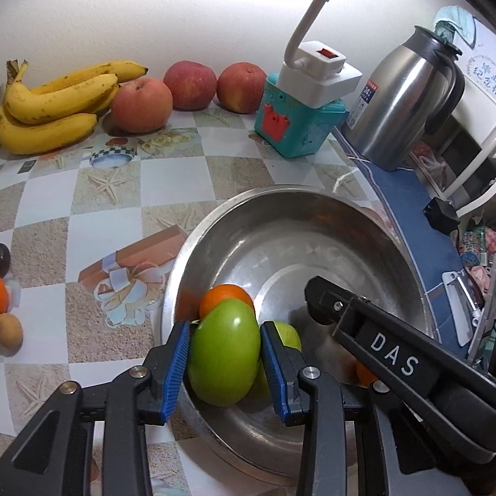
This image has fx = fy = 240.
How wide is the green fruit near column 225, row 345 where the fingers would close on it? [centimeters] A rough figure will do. 3 centimeters.
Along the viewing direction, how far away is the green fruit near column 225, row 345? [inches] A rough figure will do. 4 inches.
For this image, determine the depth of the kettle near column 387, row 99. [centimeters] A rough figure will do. 23 centimeters.
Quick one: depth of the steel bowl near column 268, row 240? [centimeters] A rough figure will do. 20 centimeters.
